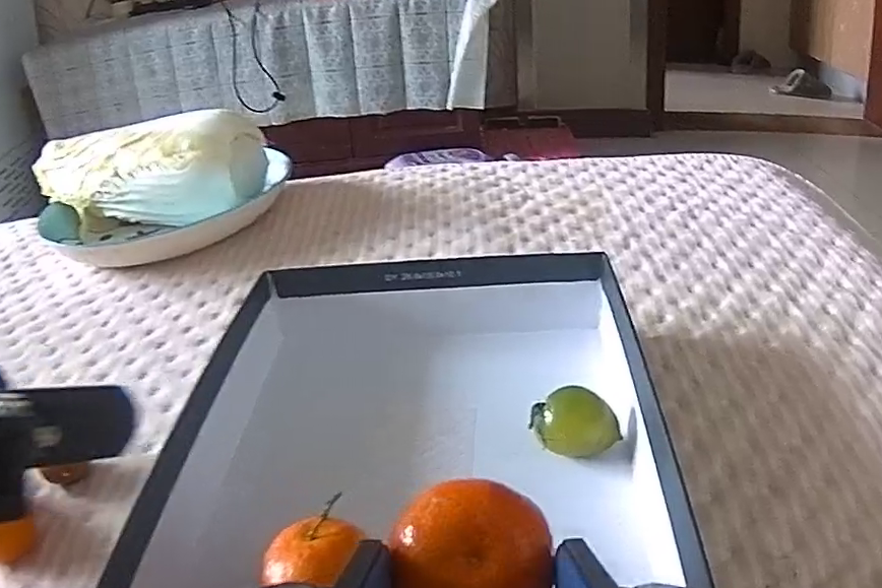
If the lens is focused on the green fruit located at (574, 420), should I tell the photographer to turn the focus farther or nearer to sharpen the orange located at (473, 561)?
Nearer.
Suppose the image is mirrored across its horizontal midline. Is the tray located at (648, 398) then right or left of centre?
Right.
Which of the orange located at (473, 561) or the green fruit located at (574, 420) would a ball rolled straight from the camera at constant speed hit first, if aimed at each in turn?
The orange.
